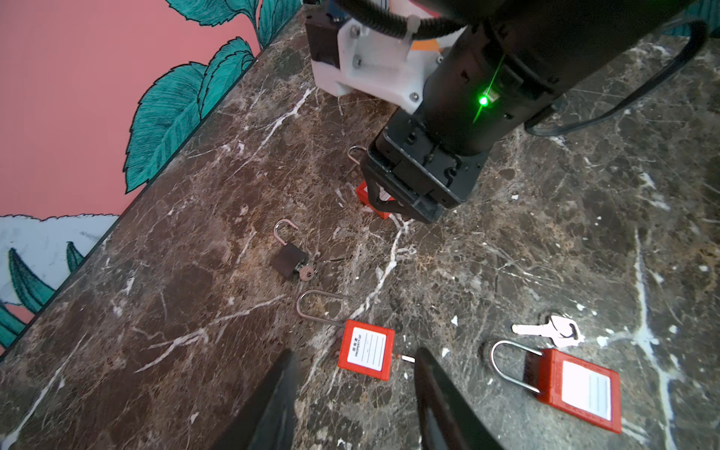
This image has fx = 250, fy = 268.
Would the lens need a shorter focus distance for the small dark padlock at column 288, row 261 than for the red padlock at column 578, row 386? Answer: no
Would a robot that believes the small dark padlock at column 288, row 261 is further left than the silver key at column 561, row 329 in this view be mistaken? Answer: no
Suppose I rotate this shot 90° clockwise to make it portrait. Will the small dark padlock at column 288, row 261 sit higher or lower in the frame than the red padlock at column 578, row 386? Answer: higher
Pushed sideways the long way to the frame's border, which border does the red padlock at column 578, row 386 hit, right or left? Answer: left
